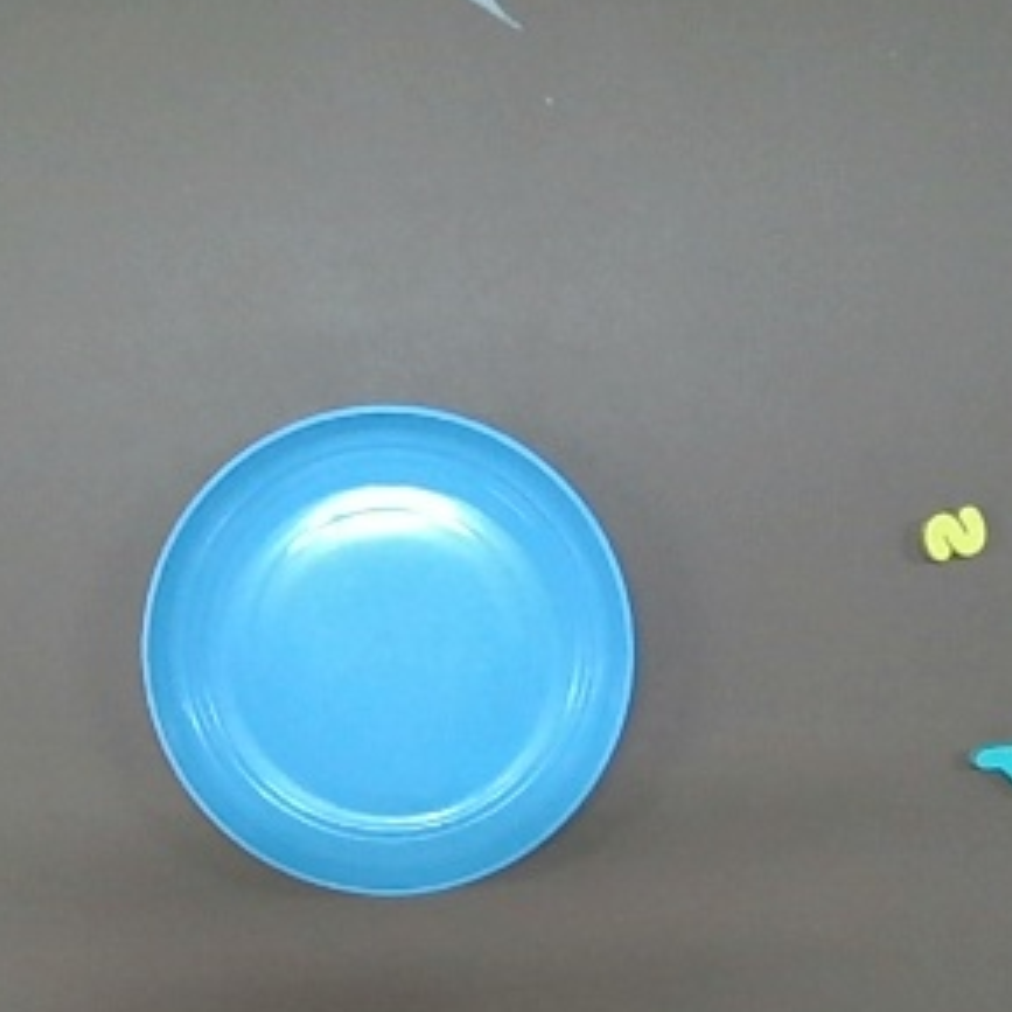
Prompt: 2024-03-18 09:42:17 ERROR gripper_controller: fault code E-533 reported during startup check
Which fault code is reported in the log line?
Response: E-533

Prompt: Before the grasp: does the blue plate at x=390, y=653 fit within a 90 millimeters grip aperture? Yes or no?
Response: no

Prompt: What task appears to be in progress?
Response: No task is clearly under way, although the small items may be intended for placement in the dish.

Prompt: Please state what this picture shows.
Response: The picture shows a round blue dish on a plain grey-brown surface, with a small yellow item and part of a turquoise item near the right edge.

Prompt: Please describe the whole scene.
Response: A shiny, round, empty blue dish rests on a plain grey-brown surface. To its right are a small yellow piece with a curved, letter-like shape and, below that, a turquoise object that is partly cut off by the edge of the view. A pale, pointed shape is also partly visible at the top edge.

